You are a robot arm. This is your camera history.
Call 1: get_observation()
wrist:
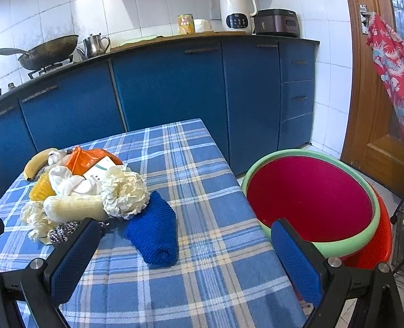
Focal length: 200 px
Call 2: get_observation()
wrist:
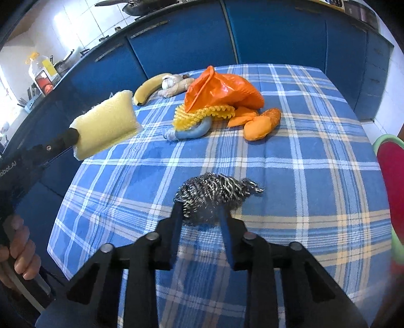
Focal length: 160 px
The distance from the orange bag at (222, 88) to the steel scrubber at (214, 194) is 128 mm.
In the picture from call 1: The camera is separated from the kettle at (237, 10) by 826 mm.
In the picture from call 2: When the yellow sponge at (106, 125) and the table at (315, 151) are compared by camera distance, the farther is the table.
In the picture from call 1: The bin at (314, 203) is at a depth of 395 mm.
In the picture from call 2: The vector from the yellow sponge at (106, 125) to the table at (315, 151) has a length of 233 mm.
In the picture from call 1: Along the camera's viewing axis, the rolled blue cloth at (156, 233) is 198 mm out.
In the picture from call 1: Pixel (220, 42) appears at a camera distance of 755 mm.
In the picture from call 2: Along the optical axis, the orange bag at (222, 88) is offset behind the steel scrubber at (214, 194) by 49 mm.
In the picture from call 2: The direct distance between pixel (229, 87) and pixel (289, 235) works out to 173 mm.
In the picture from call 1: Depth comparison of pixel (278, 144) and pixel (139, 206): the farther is pixel (278, 144).
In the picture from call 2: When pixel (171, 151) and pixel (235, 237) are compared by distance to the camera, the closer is pixel (235, 237).
